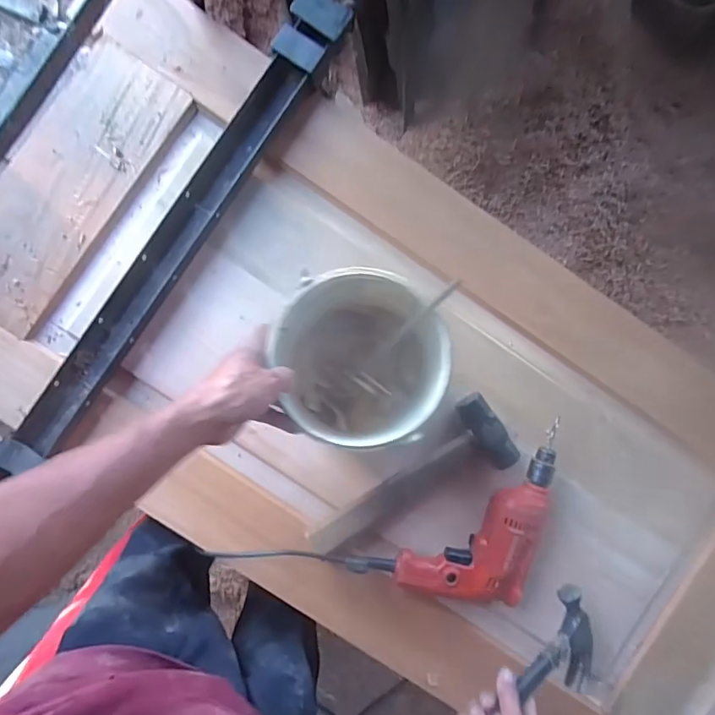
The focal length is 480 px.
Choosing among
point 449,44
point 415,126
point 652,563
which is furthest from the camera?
point 415,126

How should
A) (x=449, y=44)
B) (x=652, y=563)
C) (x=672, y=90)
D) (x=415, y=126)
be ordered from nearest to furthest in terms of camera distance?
(x=652, y=563), (x=449, y=44), (x=415, y=126), (x=672, y=90)

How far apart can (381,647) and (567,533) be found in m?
0.316

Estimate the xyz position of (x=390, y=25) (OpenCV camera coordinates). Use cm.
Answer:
(6.4, -65.7, 94.5)

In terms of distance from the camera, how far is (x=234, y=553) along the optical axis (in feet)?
2.225

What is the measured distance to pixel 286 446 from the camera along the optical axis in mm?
676

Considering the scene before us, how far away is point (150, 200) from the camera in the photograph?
0.667m

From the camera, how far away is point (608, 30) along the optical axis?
3.125 feet

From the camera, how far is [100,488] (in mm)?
339

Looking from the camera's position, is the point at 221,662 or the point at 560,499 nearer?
the point at 221,662

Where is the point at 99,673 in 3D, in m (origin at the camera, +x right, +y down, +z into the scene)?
(-0.247, 0.302, 0.457)

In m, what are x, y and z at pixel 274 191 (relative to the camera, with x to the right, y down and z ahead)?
(-0.117, -0.233, 0.670)

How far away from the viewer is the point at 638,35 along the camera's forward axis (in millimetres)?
1038

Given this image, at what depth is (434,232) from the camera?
706 mm

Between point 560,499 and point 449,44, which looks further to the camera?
point 449,44

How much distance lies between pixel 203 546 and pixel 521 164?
2.916 feet

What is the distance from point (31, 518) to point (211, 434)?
5.78 inches

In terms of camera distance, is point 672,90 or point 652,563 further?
point 672,90

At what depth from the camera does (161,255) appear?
654mm

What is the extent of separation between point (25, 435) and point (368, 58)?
954 millimetres

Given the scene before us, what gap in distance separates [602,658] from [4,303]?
985 millimetres

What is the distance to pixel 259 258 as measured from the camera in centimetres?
65.8

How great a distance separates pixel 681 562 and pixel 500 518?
32.7 centimetres
